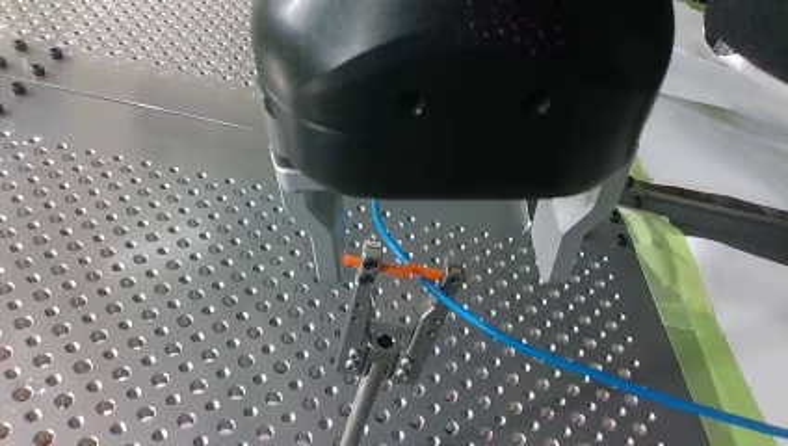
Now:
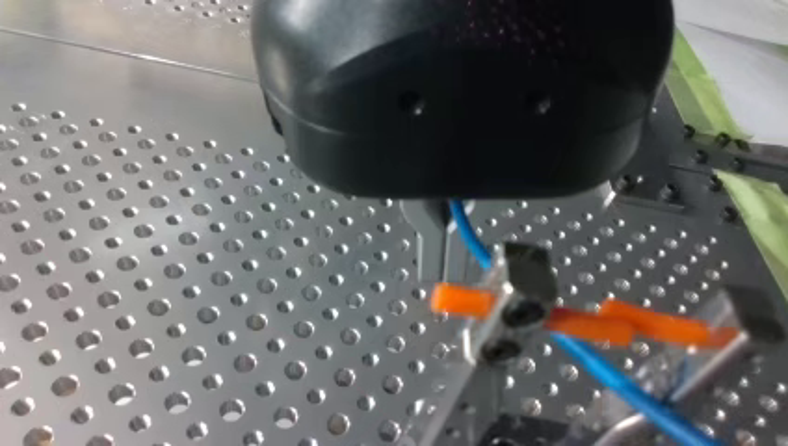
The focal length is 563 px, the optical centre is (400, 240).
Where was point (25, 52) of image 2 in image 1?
[60, 101]
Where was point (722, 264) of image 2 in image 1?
[608, 277]
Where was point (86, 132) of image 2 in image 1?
[111, 166]
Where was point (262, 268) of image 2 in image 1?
[243, 271]
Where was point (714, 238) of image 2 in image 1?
[606, 257]
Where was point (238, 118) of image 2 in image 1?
[229, 156]
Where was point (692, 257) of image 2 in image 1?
[585, 271]
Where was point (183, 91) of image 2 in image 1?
[186, 134]
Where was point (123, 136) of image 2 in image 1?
[138, 169]
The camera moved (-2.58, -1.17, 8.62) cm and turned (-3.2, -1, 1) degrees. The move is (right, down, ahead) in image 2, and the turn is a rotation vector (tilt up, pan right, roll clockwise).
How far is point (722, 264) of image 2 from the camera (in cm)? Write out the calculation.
Same point in image 1: (608, 277)
Lens distortion: small
With the camera's turn undone = (608, 277) rotated by (3.2, 1, -1) degrees = (619, 242)
Disparity in x = 619 − 722 = -103 px
Pixels from centre = 619 − 400 = 219 px
Depth = (focal length × move right − pixels from centre × move ahead) / disparity = (563 × (-2.58) − 219 × 8.62) / (-103) = (-1452.54 − 1887.78) / (-103) = -3340.32 / (-103) = 32.4 cm
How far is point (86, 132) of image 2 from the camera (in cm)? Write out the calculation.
Same point in image 1: (111, 166)
Lens distortion: small
With the camera's turn undone = (111, 166) rotated by (3.2, 1, -1) degrees = (119, 140)
Disparity in x = 119 − 86 = 33 px
Pixels from centre = 119 − 400 = -281 px
Depth = (focal length × move right − pixels from centre × move ahead) / disparity = (563 × (-2.58) − (-281) × 8.62) / 33 = (-1452.54 − (-2422.22)) / 33 = 969.68 / 33 = 29.4 cm
